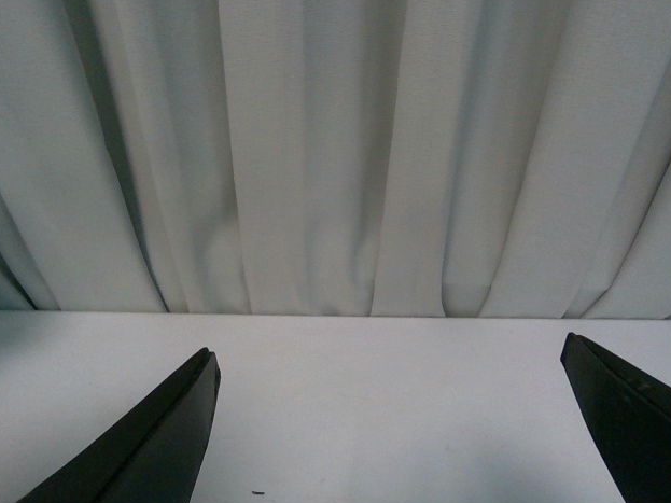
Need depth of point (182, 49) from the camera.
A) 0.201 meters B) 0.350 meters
B)
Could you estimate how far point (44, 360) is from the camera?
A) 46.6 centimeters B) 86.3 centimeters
A)
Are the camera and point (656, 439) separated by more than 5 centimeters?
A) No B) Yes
B)
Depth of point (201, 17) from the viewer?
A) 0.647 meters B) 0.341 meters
B)
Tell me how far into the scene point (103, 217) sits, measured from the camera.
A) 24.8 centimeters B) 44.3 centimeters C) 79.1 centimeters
B)
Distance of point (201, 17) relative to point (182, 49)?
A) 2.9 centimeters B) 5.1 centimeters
A)
